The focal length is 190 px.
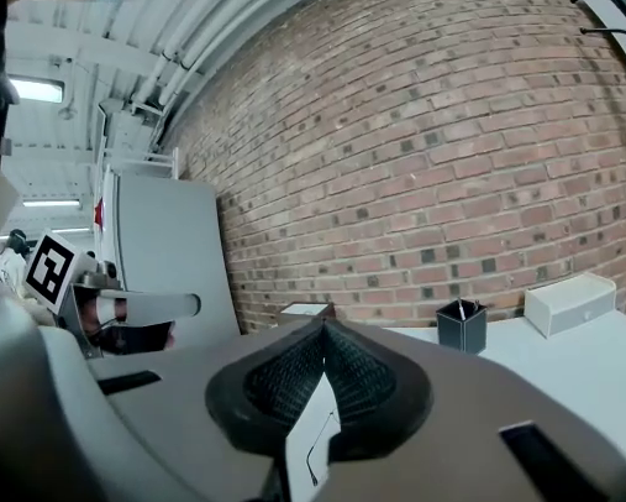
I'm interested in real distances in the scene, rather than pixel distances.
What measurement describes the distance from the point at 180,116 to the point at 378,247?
223.3cm

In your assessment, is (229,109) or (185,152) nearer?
(229,109)

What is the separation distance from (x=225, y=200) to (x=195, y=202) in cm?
19.6

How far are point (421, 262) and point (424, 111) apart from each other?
48.7cm

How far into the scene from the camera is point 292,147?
0.72m

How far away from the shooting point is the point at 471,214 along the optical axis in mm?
428

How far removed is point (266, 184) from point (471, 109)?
2.811 feet

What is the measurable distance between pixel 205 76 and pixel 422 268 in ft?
6.93

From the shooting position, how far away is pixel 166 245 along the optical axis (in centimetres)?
72.9

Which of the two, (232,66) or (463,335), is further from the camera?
(232,66)

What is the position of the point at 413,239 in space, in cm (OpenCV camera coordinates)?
(31.1, -3.1, 53.3)

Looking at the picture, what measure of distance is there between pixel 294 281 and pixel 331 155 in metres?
0.54

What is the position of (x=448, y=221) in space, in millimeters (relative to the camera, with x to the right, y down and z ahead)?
(401, -77, 467)

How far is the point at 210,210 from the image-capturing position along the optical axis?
93.6 centimetres

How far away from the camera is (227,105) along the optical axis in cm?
94.6

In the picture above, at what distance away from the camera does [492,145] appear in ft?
1.15

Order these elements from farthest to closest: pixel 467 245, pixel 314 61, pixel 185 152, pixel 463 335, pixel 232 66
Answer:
1. pixel 185 152
2. pixel 232 66
3. pixel 314 61
4. pixel 467 245
5. pixel 463 335

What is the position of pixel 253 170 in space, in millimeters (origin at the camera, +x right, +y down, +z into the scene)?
(-305, -402, 867)

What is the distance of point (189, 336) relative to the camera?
0.76 m

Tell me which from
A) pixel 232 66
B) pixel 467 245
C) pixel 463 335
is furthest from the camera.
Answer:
pixel 232 66

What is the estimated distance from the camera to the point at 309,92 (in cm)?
63.4

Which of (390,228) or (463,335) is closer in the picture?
(463,335)

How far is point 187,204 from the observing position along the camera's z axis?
2.693ft
